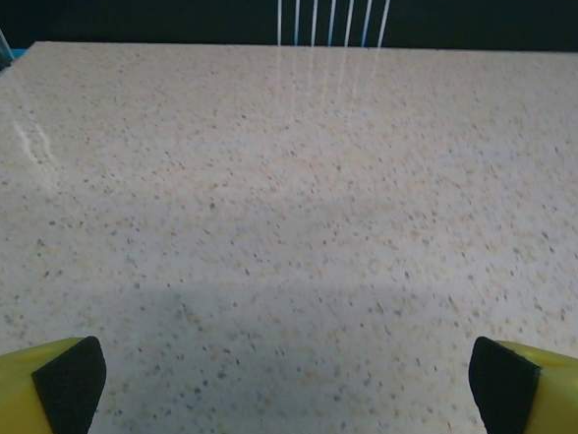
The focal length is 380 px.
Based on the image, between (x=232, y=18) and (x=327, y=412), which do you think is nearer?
(x=327, y=412)

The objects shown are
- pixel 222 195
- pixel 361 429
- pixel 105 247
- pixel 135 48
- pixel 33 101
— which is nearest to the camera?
pixel 361 429

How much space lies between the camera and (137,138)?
0.295 metres

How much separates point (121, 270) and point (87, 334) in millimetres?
39

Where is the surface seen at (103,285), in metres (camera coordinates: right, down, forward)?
(-0.101, 0.037, 0.204)

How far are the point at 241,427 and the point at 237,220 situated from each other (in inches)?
4.68

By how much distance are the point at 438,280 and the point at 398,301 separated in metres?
0.029

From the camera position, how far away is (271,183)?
26.4cm

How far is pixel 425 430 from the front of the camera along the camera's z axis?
0.162 metres

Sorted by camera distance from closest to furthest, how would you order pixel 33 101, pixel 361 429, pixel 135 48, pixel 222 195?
pixel 361 429, pixel 222 195, pixel 33 101, pixel 135 48

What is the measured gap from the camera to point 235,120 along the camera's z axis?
0.315 m

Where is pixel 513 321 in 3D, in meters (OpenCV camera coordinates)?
(0.117, 0.054, 0.199)

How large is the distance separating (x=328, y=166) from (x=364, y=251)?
0.078m

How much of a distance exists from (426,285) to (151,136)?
226 millimetres

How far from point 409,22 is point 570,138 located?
19.8 centimetres

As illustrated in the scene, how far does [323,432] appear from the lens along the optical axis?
0.160 m

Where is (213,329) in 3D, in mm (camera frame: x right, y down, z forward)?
(-38, 56, 190)

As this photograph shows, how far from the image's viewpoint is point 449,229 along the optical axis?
0.794ft

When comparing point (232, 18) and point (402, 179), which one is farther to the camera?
point (232, 18)

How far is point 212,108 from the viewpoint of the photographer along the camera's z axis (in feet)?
1.069

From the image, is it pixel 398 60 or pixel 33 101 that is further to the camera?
pixel 398 60

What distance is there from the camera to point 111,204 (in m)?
0.246

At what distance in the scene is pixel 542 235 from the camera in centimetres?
24.1
